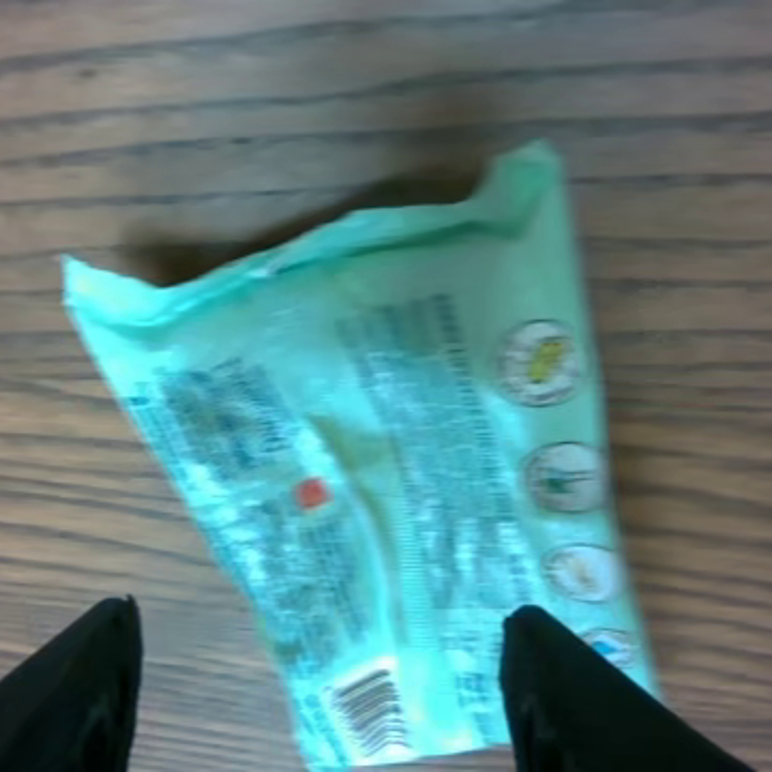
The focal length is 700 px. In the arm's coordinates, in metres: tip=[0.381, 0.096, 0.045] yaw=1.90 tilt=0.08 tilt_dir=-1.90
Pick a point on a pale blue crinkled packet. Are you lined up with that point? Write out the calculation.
Pale blue crinkled packet: pixel (357, 382)
Where the gripper would land: (339, 519)
Error right in the picture: about 0.003 m
Error up in the picture: about 0.027 m
Picture right, in the arm's axes = (cos(yaw), sin(yaw)) = (cos(1.90), sin(1.90)) = (-0.323, 0.946)
Picture up, in the arm's axes = (-sin(yaw), cos(yaw)) = (-0.946, -0.323)
Move = error right * picture right + error up * picture up = 0.003 * (-0.323, 0.946) + 0.027 * (-0.946, -0.323) = (-0.027, -0.006) m
New position = tip + move = (0.381, 0.096) + (-0.027, -0.006) = (0.354, 0.090) m
Length of the move = sqrt((-0.027)^2 + (-0.006)^2) = 0.028 m
Lined up (within 0.02 m)? 0.028 >= 0.02, so no
